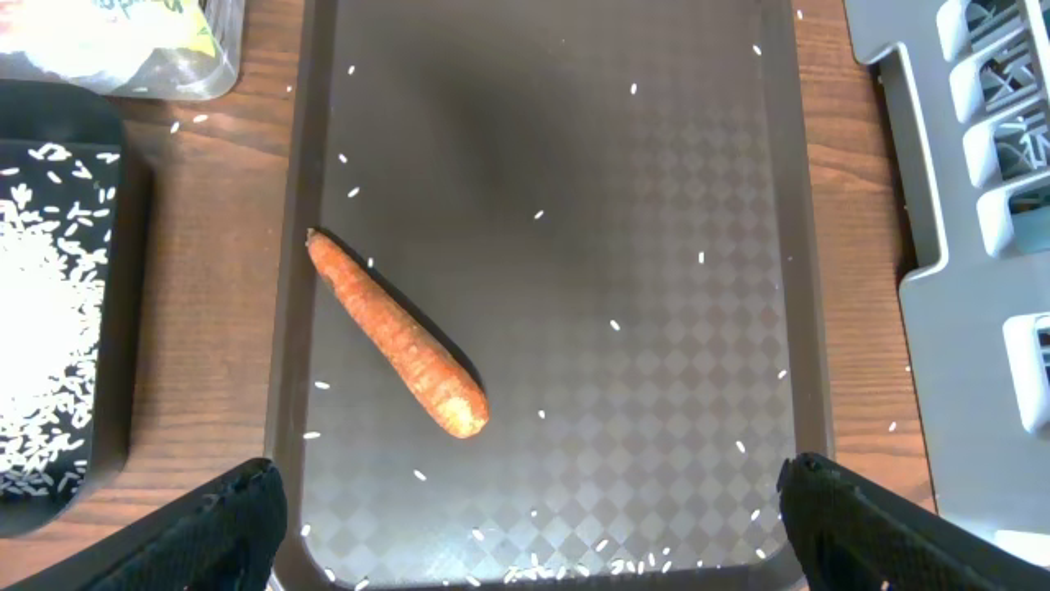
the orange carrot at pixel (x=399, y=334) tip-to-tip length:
13.2cm
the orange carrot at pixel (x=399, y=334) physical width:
2.1cm
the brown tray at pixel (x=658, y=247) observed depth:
31.5cm
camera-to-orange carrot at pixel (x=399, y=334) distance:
25.4cm
